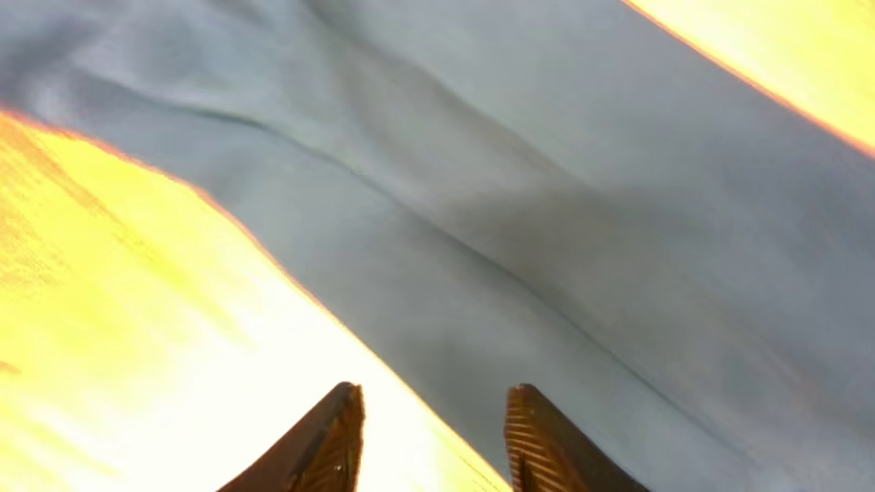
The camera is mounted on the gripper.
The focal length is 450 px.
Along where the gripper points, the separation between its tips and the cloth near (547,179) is 0.106 metres.
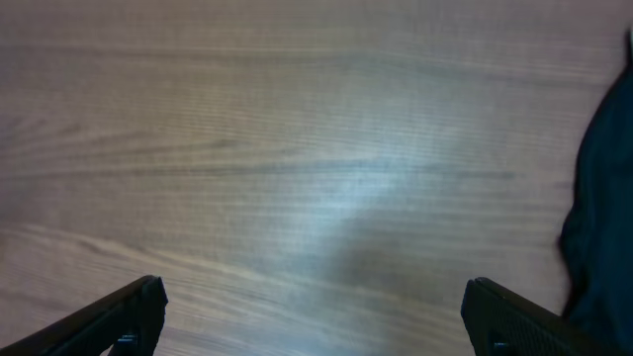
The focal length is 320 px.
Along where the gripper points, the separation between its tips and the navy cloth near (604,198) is 0.153 metres.
